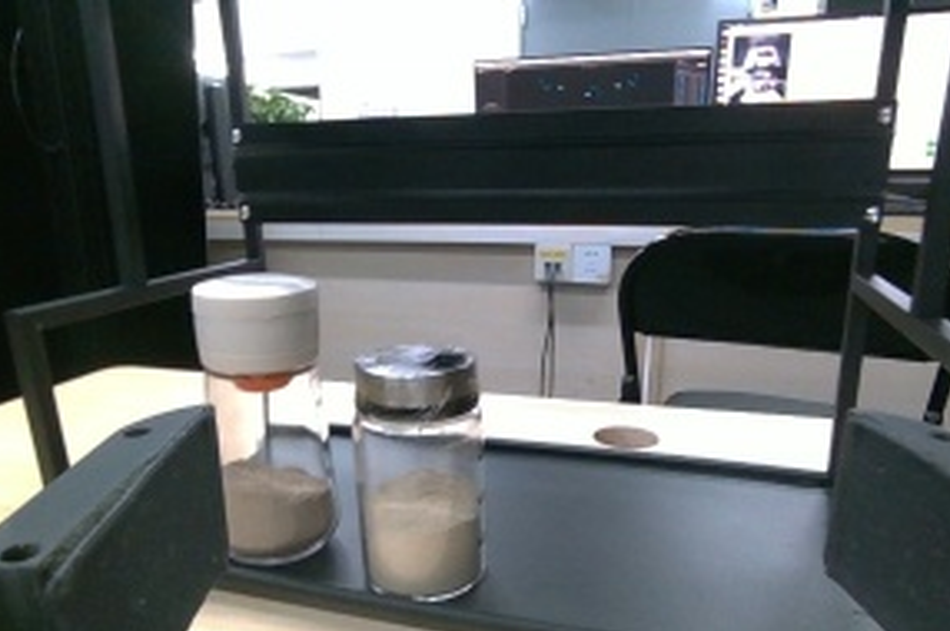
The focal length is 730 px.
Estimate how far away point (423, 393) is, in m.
0.307
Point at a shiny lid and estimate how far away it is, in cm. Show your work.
Location: (416, 380)
Endpoints: (357, 383), (476, 383)
Apparent size = 476 - 357 = 119 px
Actual size ≈ 5.3 cm
Depth = focal length · actual size / apparent size = 730 · 5.3 / 119 = 32.5 cm
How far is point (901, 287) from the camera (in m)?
0.945
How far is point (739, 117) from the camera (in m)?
0.383
